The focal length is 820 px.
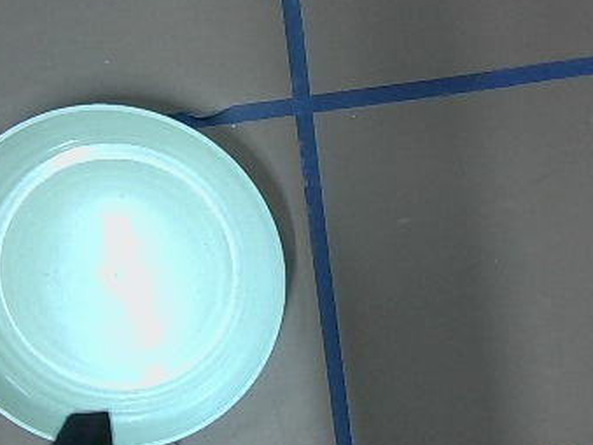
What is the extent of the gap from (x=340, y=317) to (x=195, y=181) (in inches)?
4.64

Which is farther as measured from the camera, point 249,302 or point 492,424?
point 492,424

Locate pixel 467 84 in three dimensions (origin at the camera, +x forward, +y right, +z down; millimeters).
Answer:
(461, 96, -77)

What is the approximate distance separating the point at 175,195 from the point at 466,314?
0.604ft

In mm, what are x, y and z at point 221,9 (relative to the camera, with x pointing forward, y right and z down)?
(451, -41, -117)

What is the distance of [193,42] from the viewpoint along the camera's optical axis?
45.4cm

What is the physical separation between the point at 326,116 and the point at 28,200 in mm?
174

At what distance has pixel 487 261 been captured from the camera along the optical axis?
1.572 ft

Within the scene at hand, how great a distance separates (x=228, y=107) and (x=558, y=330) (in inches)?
9.26

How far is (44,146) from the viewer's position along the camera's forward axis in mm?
449

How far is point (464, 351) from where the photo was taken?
0.489 m

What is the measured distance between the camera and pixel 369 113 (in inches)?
18.22

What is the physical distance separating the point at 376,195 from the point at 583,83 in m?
0.132

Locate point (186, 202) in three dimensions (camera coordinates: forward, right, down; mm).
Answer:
(462, -62, -11)

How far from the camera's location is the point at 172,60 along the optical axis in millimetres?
456

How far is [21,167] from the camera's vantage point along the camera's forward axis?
0.452 meters

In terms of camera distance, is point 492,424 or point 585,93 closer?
point 585,93

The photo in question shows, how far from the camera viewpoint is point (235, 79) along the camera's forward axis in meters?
0.458

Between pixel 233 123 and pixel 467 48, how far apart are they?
0.452 ft

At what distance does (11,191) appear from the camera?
17.95 inches
